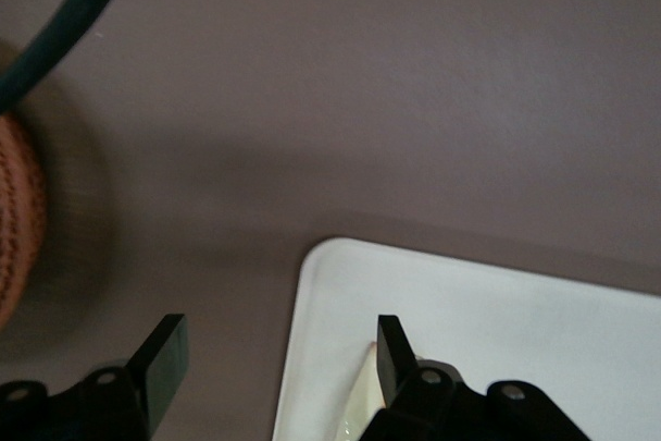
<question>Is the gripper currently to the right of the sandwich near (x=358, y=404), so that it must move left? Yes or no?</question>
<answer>no</answer>
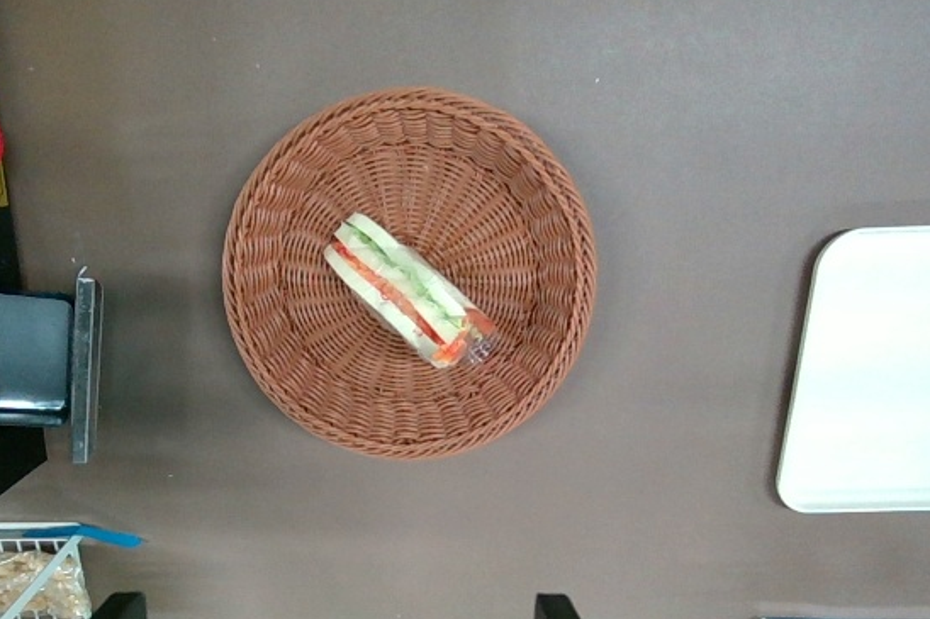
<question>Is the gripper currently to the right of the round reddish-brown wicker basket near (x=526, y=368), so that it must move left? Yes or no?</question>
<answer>no</answer>
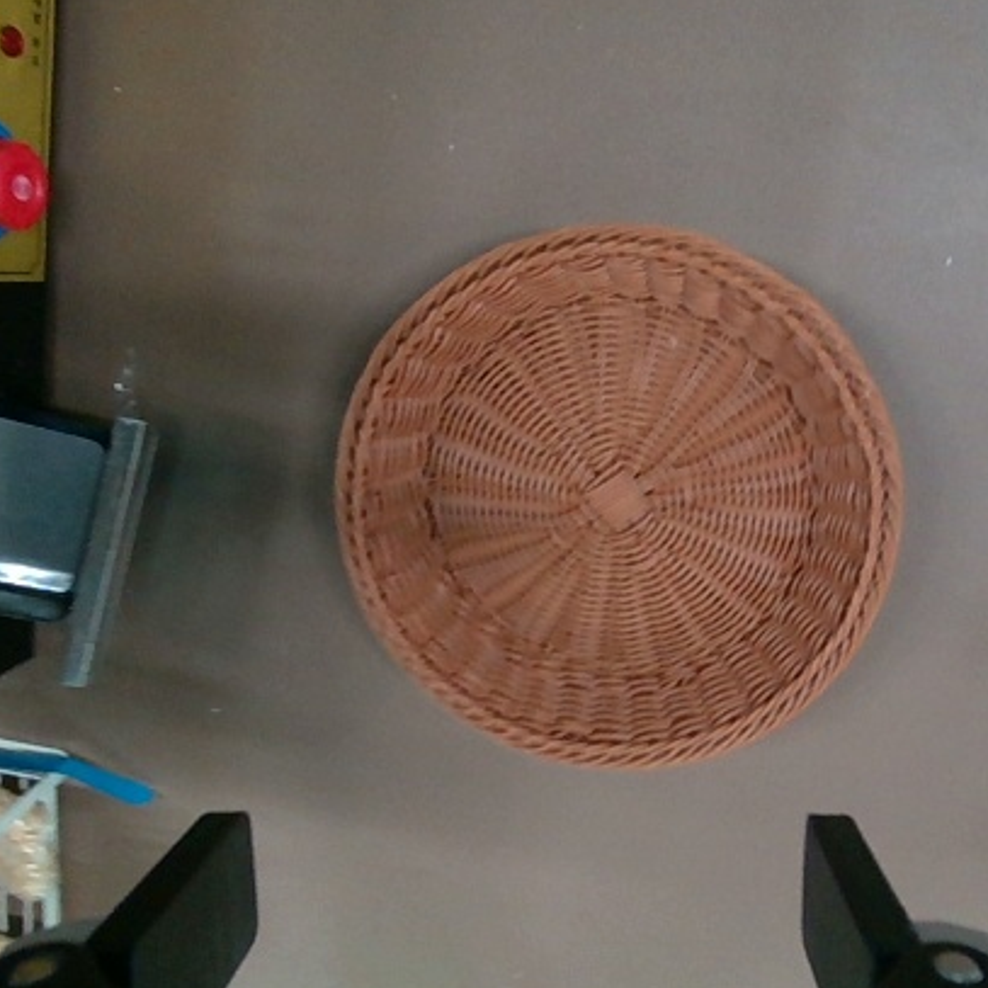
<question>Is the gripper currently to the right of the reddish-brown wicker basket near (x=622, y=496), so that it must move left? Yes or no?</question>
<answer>no</answer>
